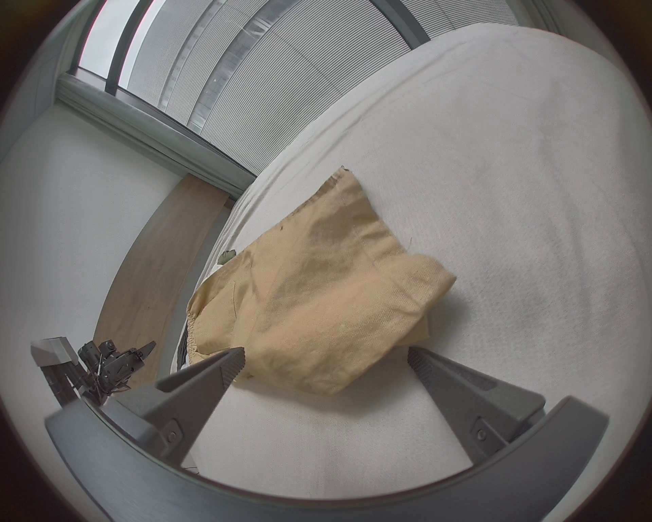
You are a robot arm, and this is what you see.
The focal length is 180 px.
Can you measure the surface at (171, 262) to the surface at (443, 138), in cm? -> approx 124.7 centimeters
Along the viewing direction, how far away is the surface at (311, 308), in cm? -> 10.3 centimeters from the camera.
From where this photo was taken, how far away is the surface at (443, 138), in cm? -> Roughly 13.5 centimeters.
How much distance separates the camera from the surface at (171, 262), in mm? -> Its depth is about 831 millimeters.
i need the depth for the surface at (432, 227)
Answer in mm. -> Approximately 112 millimeters.
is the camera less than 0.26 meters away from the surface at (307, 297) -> yes
